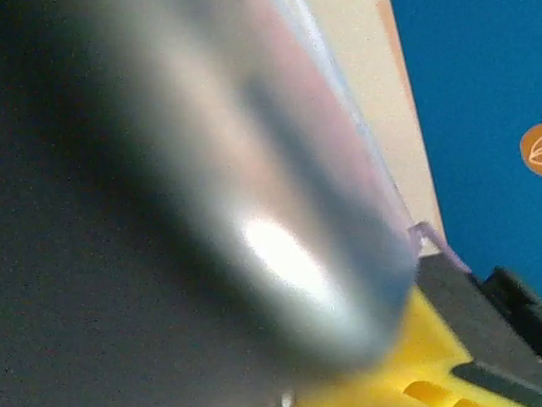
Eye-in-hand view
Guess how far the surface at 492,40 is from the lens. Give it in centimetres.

56.0 centimeters

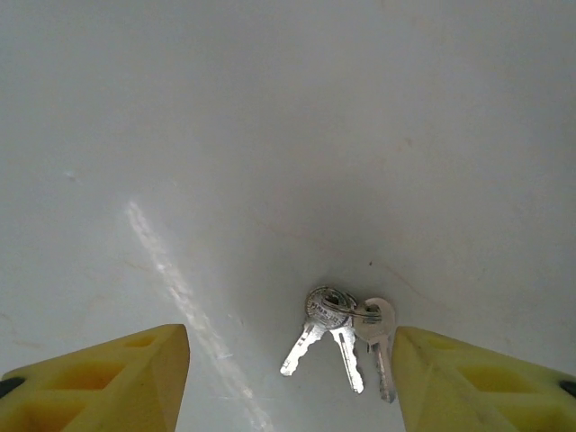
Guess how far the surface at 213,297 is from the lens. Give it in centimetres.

13.7 centimeters

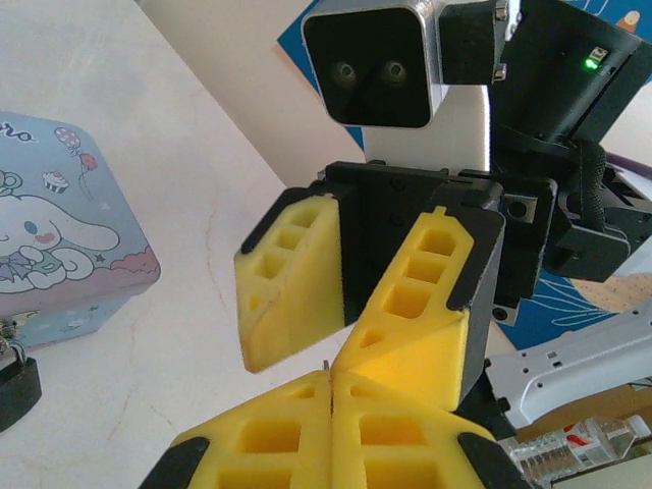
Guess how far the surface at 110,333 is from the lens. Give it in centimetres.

29.1 centimeters

